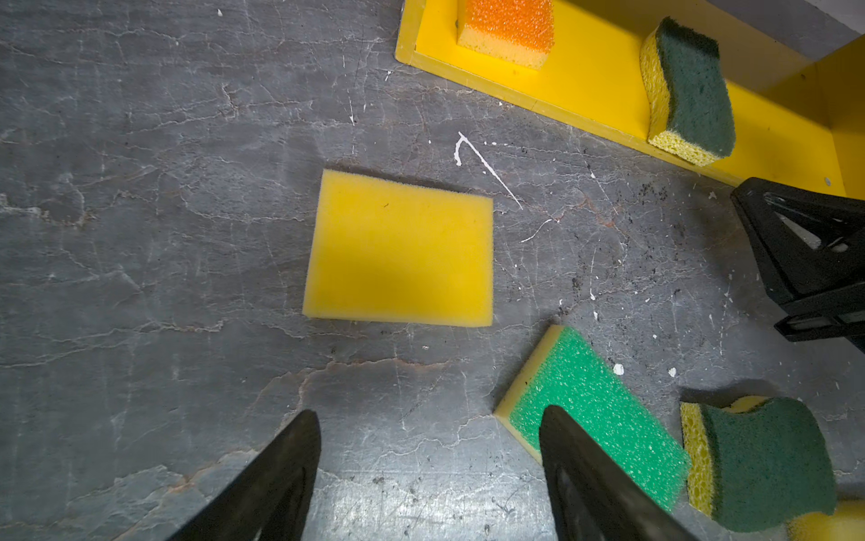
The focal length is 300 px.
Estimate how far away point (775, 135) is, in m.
0.316
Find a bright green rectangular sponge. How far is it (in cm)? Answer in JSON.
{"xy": [595, 402], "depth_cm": 18.4}
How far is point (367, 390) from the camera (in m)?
0.169
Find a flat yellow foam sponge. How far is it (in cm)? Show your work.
Pixel: (398, 248)
Opposite edges: (312, 242), (493, 264)
Span in pixels = √((493 - 312)² + (264 - 242)²) = 182 px
Physical span ≈ 9.7 cm
Distance from the camera = focal length · physical span / span in pixels = 300 · 9.7 / 182 = 16.0 cm
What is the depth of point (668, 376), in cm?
22.9
